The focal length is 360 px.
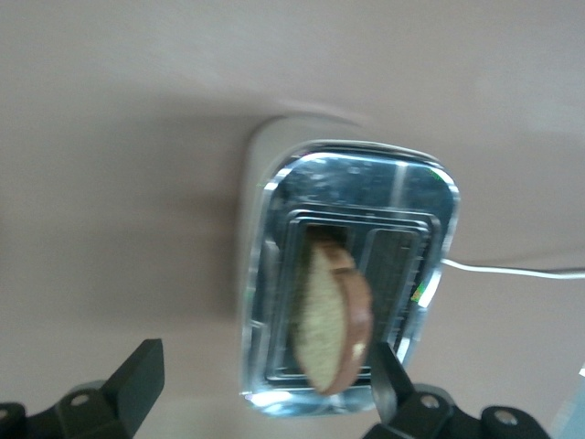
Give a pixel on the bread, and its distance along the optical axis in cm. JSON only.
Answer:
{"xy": [331, 320], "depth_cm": 24.0}

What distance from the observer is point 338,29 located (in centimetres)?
37.2

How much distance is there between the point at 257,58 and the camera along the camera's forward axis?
36.9cm

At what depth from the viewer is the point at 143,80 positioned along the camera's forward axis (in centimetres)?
35.9

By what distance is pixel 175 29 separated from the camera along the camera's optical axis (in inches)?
13.69

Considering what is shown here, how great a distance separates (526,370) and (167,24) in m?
0.76

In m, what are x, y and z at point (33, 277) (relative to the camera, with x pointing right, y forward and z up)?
(-0.310, 0.415, -0.067)

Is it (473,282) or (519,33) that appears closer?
(519,33)

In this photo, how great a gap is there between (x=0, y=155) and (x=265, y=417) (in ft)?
1.65

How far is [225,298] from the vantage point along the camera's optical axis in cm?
47.0

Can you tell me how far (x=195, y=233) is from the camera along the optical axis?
16.89 inches

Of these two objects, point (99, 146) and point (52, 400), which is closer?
point (99, 146)

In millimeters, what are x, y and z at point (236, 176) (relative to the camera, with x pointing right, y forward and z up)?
(-68, 412, 52)

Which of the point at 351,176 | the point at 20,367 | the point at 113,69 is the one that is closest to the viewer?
the point at 351,176

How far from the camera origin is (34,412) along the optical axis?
485 mm

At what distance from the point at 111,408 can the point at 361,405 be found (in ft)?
0.90

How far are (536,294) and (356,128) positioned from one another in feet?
1.36

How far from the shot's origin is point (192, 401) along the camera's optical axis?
525 mm
